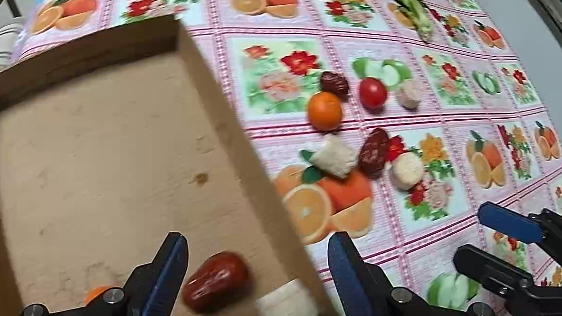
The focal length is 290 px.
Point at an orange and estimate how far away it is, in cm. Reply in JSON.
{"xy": [307, 203], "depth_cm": 22.9}
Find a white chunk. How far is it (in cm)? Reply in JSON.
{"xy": [289, 308], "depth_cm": 16.4}
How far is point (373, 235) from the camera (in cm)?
22.8
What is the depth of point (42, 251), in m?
0.162
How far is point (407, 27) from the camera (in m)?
0.362
